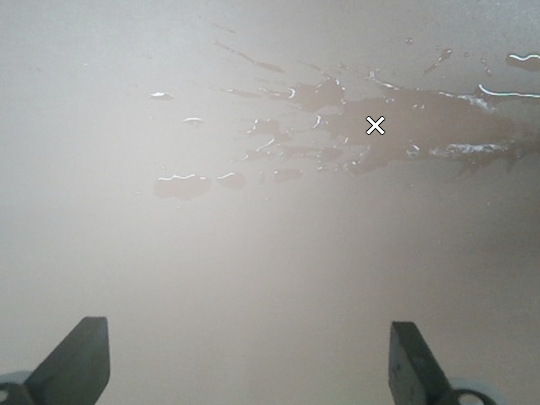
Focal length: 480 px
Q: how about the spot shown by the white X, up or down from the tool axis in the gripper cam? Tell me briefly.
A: Needs to go up.
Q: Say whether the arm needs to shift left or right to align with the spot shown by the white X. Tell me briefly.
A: Right, no doubt.
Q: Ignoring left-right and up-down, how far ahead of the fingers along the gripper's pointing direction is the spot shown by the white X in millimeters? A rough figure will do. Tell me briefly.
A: About 419 millimetres, forward only.
